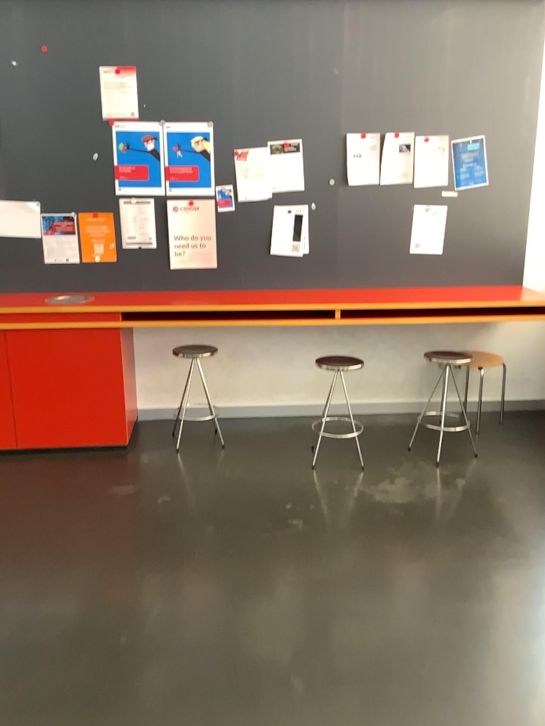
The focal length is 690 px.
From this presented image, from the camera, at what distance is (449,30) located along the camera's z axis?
4112mm

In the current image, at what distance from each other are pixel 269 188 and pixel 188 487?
1912 mm

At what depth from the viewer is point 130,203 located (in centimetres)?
423

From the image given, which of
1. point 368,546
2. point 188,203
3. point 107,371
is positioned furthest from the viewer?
point 188,203

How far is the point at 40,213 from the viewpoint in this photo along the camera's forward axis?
13.8 ft

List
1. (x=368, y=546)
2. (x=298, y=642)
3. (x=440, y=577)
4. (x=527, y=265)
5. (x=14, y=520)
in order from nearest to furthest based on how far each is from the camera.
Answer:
(x=298, y=642) < (x=440, y=577) < (x=368, y=546) < (x=14, y=520) < (x=527, y=265)

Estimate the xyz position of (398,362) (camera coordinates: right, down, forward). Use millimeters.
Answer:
(870, -6, 4761)

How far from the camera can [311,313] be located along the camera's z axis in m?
4.19

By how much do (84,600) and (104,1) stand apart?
328 centimetres

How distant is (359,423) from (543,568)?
1.88m

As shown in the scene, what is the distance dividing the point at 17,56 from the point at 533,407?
4.08m

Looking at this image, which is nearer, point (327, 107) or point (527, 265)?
point (327, 107)

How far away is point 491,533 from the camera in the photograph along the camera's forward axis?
318 cm

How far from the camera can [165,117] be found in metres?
4.12

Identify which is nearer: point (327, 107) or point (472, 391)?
point (327, 107)

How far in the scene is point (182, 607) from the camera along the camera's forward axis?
2.63m

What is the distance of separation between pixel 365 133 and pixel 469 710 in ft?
10.7

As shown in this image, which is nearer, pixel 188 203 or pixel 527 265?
pixel 188 203

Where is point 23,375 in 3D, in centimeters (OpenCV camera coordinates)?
(-144, 7, 397)

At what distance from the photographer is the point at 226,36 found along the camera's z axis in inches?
159

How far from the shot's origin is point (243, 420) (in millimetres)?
4696

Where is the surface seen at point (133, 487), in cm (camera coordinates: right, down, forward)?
(-74, 66, 365)

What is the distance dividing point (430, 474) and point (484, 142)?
2.12 meters
